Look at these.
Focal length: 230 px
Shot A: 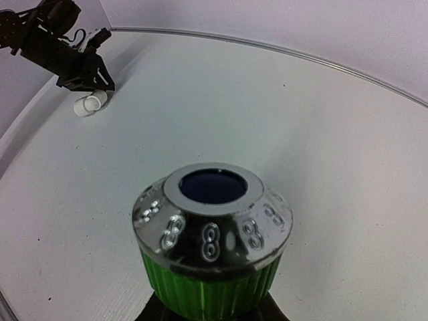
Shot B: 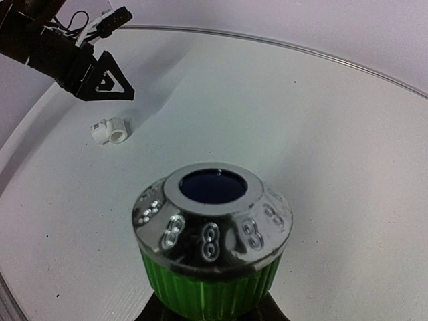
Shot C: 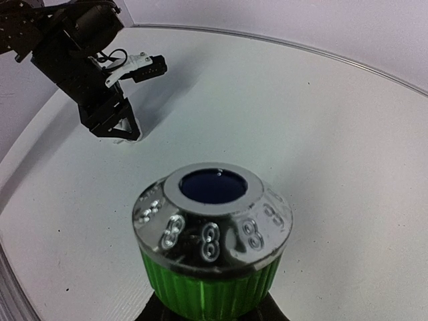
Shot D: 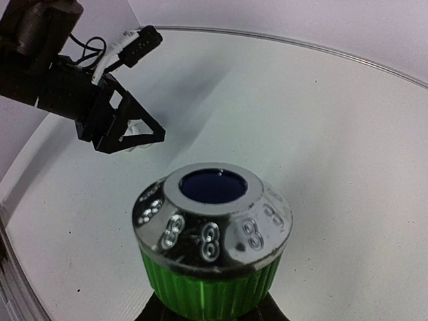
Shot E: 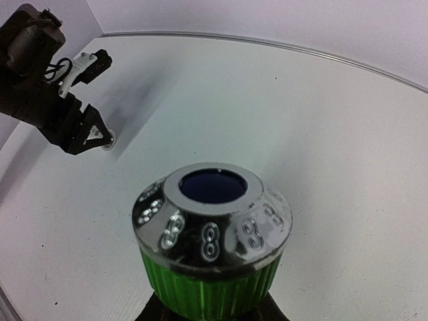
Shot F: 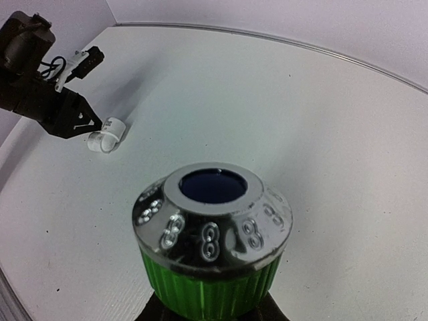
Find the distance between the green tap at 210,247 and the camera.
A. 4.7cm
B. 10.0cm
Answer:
A. 4.7cm
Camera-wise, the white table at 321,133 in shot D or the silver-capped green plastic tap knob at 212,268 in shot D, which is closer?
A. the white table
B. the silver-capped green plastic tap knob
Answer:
B. the silver-capped green plastic tap knob
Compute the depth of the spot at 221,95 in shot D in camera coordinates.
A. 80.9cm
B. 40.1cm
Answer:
B. 40.1cm
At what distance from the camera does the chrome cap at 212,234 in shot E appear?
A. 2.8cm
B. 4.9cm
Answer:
B. 4.9cm
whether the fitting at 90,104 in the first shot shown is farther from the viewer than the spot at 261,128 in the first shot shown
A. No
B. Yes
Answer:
B. Yes
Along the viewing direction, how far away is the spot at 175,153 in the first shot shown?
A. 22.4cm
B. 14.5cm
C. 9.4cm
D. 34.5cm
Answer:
D. 34.5cm
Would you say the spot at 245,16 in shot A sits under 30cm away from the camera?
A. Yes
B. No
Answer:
B. No
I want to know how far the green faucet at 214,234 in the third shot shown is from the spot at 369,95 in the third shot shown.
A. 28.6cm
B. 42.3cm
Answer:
B. 42.3cm
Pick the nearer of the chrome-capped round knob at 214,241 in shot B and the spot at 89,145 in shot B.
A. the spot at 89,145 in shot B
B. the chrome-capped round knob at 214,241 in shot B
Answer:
B. the chrome-capped round knob at 214,241 in shot B
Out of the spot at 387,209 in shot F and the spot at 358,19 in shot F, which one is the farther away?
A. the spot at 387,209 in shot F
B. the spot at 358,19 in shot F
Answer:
B. the spot at 358,19 in shot F
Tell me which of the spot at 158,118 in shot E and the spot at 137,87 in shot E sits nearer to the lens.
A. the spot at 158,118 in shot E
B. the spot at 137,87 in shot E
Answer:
A. the spot at 158,118 in shot E
